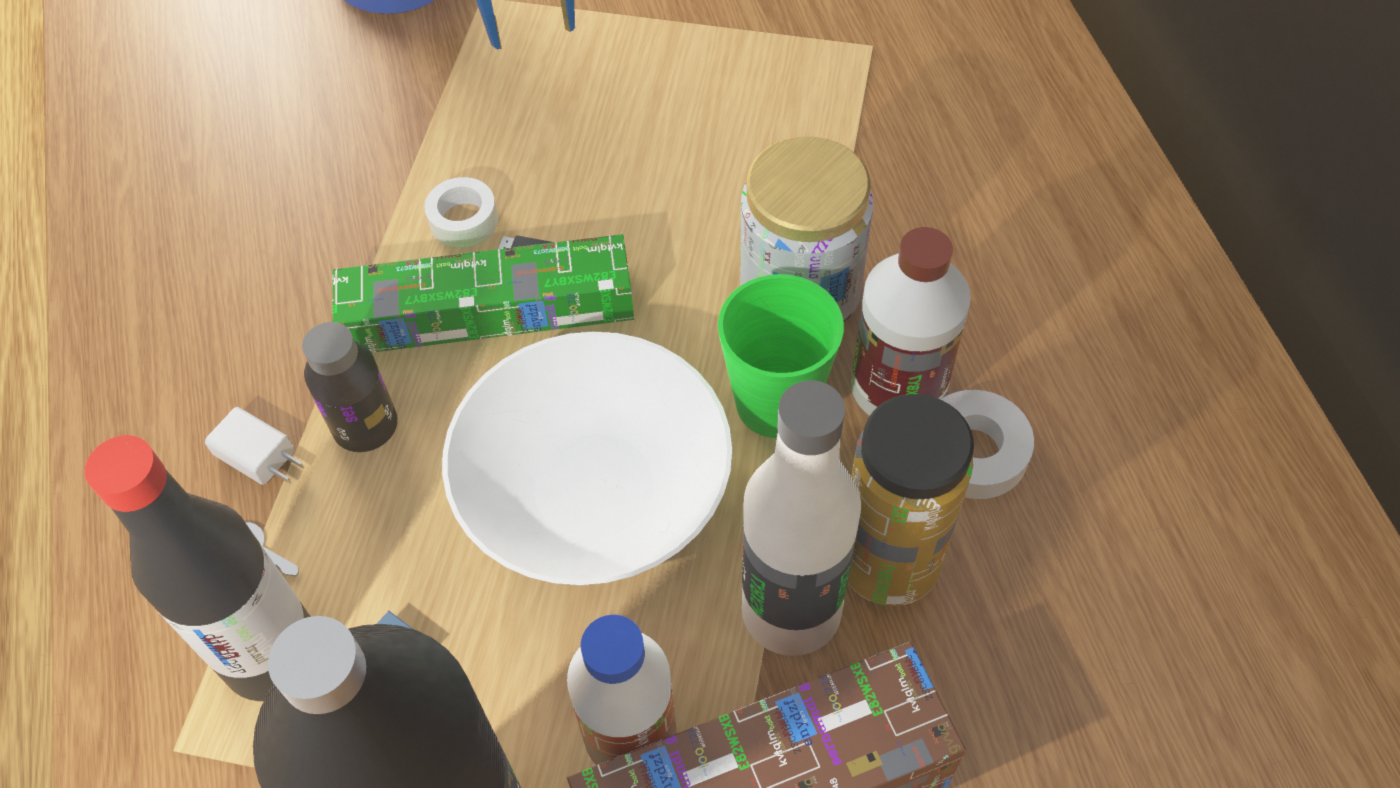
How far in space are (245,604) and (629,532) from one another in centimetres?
23.7

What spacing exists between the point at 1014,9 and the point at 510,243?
0.455m

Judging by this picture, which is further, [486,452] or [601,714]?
[486,452]

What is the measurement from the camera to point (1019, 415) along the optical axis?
0.843 metres

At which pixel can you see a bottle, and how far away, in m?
(372,713), 0.477 m

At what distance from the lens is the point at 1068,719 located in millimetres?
758

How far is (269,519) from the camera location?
834 millimetres

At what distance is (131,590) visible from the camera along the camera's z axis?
2.664 ft

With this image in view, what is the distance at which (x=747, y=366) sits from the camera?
0.780m

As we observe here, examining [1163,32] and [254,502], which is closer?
[254,502]

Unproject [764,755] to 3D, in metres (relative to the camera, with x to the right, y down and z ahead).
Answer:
(0.033, 0.183, 0.672)

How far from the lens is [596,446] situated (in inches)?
33.57

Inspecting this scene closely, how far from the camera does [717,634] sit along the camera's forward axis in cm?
78.8

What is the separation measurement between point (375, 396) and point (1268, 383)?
57.9 cm

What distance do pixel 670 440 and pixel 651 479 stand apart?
0.028 metres

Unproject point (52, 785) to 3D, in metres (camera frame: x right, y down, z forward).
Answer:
(-0.662, 0.400, 1.354)

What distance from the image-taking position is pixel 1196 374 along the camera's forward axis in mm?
880

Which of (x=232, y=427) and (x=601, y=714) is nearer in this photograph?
(x=601, y=714)
